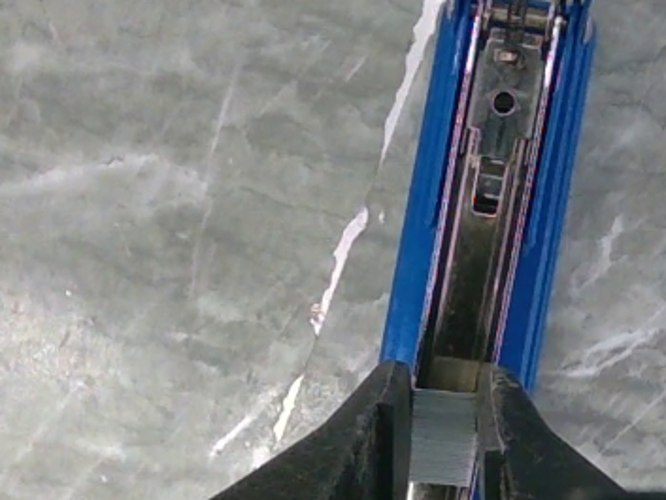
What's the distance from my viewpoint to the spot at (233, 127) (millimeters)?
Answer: Around 188 mm.
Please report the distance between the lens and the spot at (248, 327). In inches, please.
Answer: Around 7.7 in.
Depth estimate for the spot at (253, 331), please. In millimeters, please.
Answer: That's 194 mm.
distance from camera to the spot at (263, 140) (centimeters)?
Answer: 18.7 cm from the camera.
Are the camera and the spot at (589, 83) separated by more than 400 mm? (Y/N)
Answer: N
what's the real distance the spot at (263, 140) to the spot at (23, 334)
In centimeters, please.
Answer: Somewhere around 7.5 cm.
